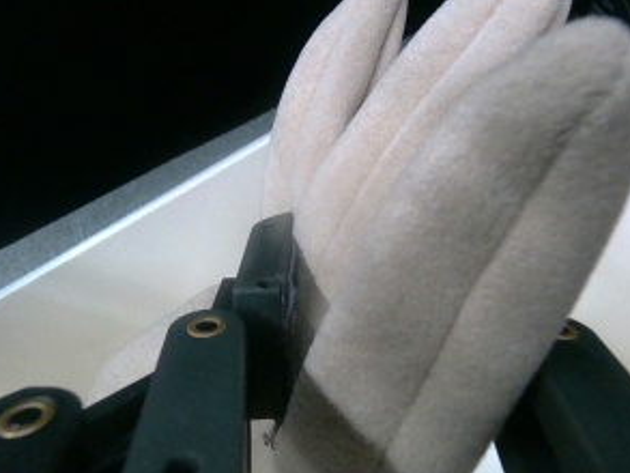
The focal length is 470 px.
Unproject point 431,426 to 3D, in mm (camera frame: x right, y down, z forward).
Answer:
(17, 28, 70)

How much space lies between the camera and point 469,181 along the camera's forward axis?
6.2cm

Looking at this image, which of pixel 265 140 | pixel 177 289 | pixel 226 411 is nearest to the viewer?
pixel 226 411

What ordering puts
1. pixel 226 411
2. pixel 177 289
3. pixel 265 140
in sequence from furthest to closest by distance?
pixel 177 289
pixel 265 140
pixel 226 411

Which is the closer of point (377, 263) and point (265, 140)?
point (377, 263)

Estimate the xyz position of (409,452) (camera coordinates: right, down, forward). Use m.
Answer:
(0.014, 0.033, 0.071)

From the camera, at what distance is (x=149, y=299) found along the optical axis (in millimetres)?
233

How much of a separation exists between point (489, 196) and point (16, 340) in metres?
0.223

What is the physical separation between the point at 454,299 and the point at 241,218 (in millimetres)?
173

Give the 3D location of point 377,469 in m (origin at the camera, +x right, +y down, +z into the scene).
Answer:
(0.010, 0.036, 0.072)

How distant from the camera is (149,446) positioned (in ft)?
0.164

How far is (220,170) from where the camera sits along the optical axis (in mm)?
207

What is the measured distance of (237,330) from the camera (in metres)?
0.071

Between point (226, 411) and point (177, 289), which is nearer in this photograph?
point (226, 411)

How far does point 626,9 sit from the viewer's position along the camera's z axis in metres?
1.093

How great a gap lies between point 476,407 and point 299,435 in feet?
0.091

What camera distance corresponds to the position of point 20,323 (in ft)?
0.673

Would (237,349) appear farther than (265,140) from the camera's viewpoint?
No

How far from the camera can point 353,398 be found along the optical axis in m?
0.072

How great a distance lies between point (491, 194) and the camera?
62 mm

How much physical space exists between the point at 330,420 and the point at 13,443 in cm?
4.3
